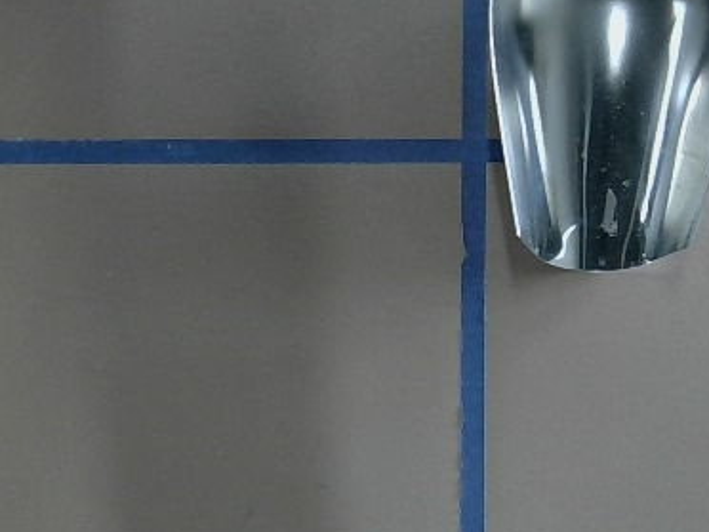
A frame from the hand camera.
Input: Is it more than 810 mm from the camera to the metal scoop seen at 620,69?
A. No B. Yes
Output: A
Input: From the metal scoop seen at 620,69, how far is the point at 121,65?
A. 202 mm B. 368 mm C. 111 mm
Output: A
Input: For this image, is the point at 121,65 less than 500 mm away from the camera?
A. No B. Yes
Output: B
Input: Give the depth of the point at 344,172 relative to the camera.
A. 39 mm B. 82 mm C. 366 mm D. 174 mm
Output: C
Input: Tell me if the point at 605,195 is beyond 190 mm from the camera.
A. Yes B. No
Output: A
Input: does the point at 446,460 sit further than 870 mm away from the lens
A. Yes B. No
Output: B
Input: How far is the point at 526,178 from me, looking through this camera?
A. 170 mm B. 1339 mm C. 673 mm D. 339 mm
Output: D
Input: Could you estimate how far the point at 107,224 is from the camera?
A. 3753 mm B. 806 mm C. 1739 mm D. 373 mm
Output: D
